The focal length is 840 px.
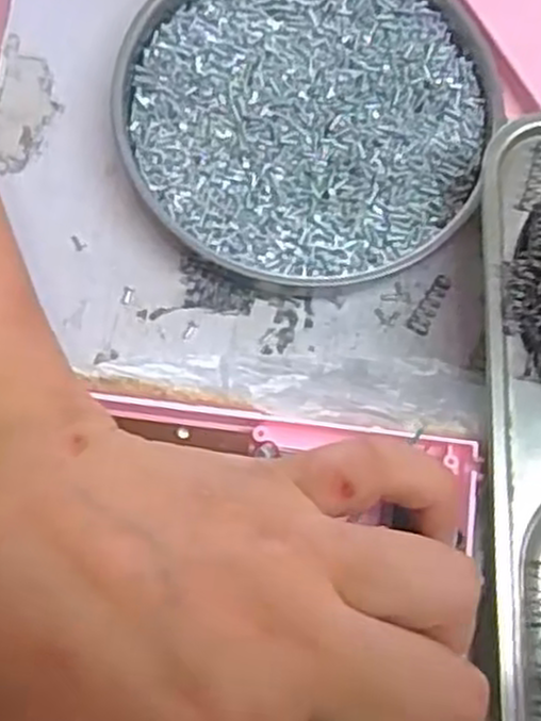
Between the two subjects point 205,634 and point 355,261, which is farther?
point 355,261

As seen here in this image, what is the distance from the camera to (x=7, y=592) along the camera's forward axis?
0.582ft

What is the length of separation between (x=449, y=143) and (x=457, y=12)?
0.168 feet

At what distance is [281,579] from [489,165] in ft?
0.529

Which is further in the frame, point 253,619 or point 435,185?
point 435,185

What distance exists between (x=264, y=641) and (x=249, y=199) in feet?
0.590

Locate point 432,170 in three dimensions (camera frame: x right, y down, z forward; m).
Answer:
(0.059, -0.068, 0.308)

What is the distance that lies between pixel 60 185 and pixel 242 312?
3.30 inches

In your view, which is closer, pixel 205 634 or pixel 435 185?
pixel 205 634

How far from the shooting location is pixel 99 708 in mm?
169

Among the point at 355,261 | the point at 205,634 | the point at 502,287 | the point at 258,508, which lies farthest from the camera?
the point at 355,261

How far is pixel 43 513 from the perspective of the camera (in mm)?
184

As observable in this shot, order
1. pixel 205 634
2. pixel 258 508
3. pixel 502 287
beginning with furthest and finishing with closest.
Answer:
pixel 502 287 > pixel 258 508 > pixel 205 634

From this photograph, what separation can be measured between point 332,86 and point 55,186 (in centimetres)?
10.9

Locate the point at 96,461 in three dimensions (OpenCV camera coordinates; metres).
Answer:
(-0.040, 0.024, 0.196)

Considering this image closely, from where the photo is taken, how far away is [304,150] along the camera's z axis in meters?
0.315

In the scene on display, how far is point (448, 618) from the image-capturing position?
0.186 meters

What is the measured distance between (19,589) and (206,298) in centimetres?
15.3

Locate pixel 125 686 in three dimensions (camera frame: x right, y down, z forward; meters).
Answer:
(-0.030, 0.067, 0.168)

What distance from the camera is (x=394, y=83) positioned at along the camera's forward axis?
0.318m

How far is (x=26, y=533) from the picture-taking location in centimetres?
18.2

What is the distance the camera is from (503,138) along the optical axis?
0.900 feet

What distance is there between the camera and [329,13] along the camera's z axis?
1.055 feet
